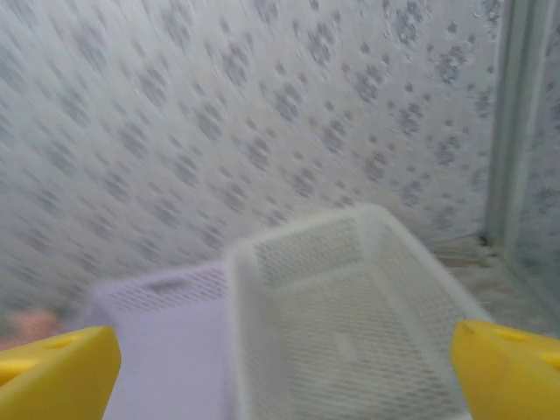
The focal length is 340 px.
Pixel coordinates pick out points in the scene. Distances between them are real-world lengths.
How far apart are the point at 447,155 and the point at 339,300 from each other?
11.29 inches

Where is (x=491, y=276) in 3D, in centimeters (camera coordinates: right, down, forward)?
(32.4, 10.1, 52.2)

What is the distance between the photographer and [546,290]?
0.490 m

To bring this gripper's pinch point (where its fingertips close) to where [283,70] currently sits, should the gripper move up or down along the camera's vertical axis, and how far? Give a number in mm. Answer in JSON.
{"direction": "up", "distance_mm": 226}

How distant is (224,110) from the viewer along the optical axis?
0.487m

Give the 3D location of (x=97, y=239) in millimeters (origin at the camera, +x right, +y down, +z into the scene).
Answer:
(-318, 50, 587)

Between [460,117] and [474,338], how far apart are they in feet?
1.675

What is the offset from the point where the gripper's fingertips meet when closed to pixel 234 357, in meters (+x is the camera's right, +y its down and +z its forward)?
(-0.052, 0.124, 0.276)

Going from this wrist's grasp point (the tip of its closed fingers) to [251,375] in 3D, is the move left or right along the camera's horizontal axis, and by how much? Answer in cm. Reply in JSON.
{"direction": "left", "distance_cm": 3.2}

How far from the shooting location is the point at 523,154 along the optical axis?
0.504 meters

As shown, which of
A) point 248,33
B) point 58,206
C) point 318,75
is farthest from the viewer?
point 58,206

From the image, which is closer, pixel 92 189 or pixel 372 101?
pixel 372 101

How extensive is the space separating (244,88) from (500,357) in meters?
0.457

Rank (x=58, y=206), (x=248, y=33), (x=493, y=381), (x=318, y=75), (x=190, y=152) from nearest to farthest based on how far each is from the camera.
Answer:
(x=493, y=381) < (x=248, y=33) < (x=318, y=75) < (x=190, y=152) < (x=58, y=206)

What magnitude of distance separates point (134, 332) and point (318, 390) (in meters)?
0.334

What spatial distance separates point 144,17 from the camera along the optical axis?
423 mm

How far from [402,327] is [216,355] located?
0.269 meters

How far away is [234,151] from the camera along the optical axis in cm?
51.9

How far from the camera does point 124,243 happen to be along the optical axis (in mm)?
594

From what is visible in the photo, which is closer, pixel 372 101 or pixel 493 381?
pixel 493 381

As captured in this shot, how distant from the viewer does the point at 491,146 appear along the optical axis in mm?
532

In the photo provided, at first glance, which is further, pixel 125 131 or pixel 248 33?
pixel 125 131

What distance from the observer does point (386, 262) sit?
0.535 metres

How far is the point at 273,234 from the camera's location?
1.815 feet

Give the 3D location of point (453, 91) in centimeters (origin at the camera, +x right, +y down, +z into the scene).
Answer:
(24.9, -17.2, 49.0)

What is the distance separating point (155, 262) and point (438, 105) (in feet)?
1.764

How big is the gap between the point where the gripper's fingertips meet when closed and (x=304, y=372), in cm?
39.3
